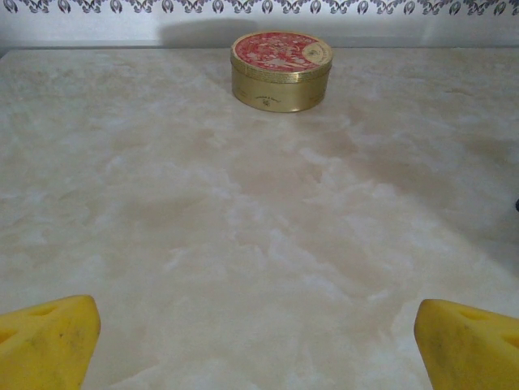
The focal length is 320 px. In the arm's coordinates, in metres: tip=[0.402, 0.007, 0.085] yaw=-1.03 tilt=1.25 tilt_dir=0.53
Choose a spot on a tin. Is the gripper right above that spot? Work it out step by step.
Tin: pixel (281, 68)
Spot straight below the gripper: (247, 387)
Offset right in the image ~ 0.022 m
Offset up in the image ~ 0.238 m
Image right, in the arm's axes = (cos(yaw), sin(yaw)) = (cos(-1.03), sin(-1.03)) = (0.515, -0.857)
Image up, in the arm's axes = (-sin(yaw), cos(yaw)) = (0.857, 0.515)
Move = offset right * image right + offset up * image up = 0.022 * (0.515, -0.857) + 0.238 * (0.857, 0.515) = (0.215, 0.104) m
Goal = tip + move = (0.402, 0.007) + (0.215, 0.104) = (0.617, 0.111) m
Length of the move = sqrt(0.215**2 + 0.104**2) = 0.239 m
Lined up (within 0.02 m)? 0.239 >= 0.02, so no
